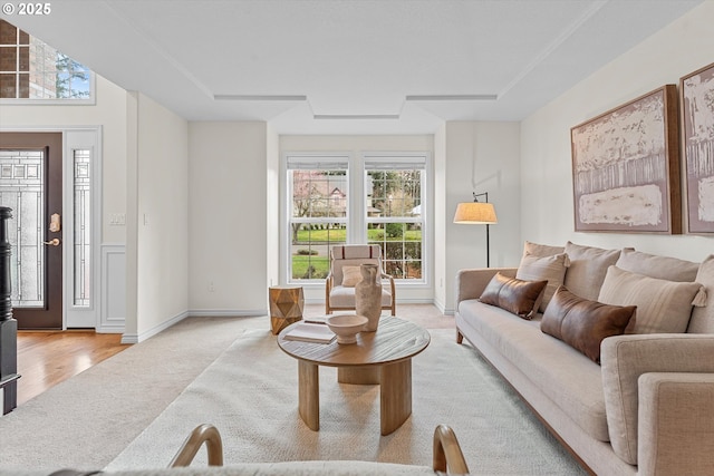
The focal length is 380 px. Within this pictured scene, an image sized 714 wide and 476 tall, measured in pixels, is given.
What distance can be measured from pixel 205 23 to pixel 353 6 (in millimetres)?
1013

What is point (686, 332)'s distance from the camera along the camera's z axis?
170cm

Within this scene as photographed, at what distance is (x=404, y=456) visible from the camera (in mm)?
1787

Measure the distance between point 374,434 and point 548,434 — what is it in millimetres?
902

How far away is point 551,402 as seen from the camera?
174cm

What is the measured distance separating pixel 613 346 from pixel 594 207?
2254 mm

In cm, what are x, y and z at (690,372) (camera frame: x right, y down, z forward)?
(110, 45, 127)

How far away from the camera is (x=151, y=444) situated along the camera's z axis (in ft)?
6.22

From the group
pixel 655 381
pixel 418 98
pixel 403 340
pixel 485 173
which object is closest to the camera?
pixel 655 381

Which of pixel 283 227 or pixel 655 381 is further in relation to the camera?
pixel 283 227

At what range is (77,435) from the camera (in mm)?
2012

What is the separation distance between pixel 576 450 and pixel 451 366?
1.43 metres

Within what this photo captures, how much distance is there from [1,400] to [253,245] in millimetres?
2759

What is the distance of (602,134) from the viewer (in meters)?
3.04

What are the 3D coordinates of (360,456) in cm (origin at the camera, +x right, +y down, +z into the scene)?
(2, 102, 179)

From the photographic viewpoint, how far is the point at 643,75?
2682mm

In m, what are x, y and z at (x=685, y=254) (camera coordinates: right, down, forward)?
(2.02, 0.10, 2.36)

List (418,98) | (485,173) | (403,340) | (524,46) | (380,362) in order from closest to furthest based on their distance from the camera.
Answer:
(380,362)
(403,340)
(524,46)
(418,98)
(485,173)

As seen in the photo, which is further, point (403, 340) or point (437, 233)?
point (437, 233)

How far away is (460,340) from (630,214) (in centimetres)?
170

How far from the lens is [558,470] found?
1699 mm

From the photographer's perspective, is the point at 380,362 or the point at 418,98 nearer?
the point at 380,362

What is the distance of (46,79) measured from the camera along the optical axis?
13.4 ft
